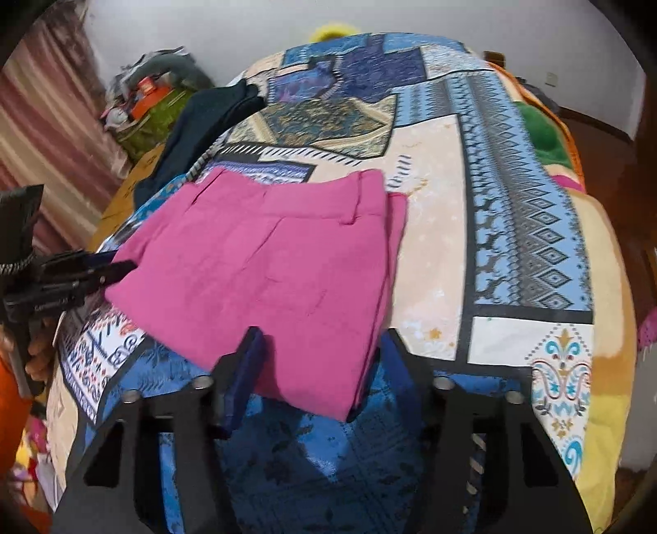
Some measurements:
Input: The pants at (271, 271) — depth? Use centimetres.
Output: about 14.8 centimetres
Input: The spot at pixel (249, 410) — depth? Use centimetres.
Output: about 10.8 centimetres
Input: The spot at pixel (248, 179) — depth? Use centimetres.
Output: about 22.6 centimetres
Input: The spot at pixel (497, 339) — depth? Use centimetres.
Output: about 10.3 centimetres
